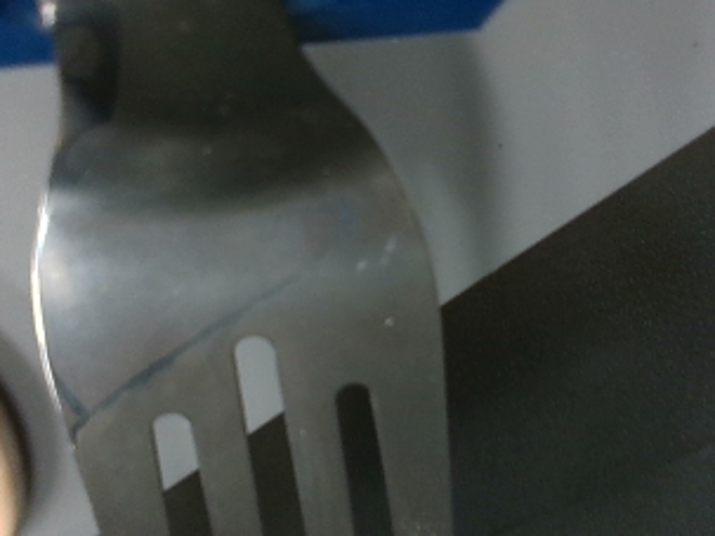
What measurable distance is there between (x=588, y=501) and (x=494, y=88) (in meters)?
0.199

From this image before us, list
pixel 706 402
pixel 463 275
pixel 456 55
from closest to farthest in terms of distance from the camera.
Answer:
pixel 456 55, pixel 463 275, pixel 706 402

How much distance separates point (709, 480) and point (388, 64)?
210mm

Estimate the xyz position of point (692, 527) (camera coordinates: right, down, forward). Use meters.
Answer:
(0.114, 0.088, 0.246)

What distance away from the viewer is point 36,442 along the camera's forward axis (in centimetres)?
15.4

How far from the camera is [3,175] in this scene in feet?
0.401

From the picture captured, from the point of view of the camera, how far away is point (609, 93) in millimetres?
125

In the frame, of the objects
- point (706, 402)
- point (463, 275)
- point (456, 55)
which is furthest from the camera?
point (706, 402)

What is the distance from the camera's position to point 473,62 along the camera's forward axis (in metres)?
0.120

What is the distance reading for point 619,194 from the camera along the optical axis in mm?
141

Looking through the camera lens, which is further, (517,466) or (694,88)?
(517,466)

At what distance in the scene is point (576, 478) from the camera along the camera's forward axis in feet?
0.902

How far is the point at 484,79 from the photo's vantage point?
0.397ft

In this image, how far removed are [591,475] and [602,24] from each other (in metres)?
0.201

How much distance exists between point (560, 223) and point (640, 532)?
16.4 centimetres

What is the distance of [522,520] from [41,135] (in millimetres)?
231

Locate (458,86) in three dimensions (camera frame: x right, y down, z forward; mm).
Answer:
(17, -31, 121)

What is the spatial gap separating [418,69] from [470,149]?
0.018 m

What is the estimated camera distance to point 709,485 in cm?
25.3

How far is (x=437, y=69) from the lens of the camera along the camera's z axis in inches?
4.71

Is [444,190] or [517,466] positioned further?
[517,466]

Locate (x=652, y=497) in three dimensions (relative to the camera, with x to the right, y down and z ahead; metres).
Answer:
(0.106, 0.082, 0.260)

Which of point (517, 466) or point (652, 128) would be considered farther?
point (517, 466)
